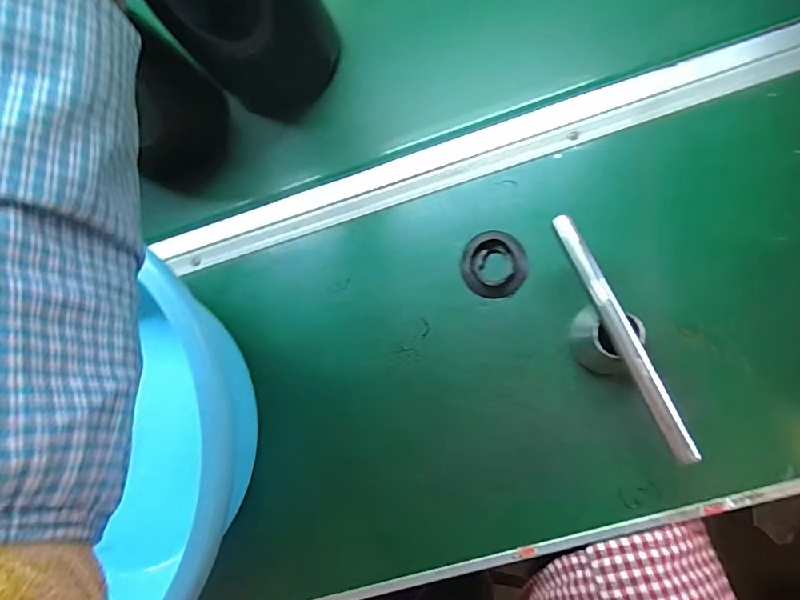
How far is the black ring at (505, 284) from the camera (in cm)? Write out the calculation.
Endpoints: (459, 265), (528, 265)
Actual size: about 6.2 cm
Size in pixels = 528 - 459 = 69 px
Focal length: about 480 px
Depth = focal length * actual size / size in pixels = 480 * 6.2 / 69 = 43.1 cm
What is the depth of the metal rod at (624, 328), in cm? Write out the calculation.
Endpoints: (557, 216), (694, 463)
Actual size: about 21.1 cm
Size in pixels = sqrt((694 - 557)^2 + (463 - 216)^2) = 282 px
Depth = focal length * actual size / size in pixels = 480 * 21.1 / 282 = 35.9 cm
